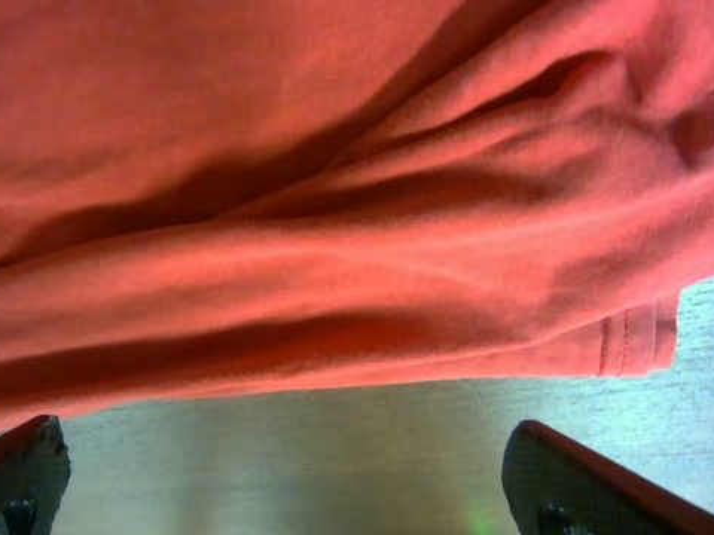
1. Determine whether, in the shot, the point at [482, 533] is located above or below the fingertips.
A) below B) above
A
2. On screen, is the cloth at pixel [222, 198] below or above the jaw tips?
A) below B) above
B
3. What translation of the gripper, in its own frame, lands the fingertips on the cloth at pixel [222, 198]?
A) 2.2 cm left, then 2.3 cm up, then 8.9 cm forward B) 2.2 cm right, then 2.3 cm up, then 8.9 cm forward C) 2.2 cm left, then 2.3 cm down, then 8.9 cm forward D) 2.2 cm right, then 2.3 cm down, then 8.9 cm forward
A
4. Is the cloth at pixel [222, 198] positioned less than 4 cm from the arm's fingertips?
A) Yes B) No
B
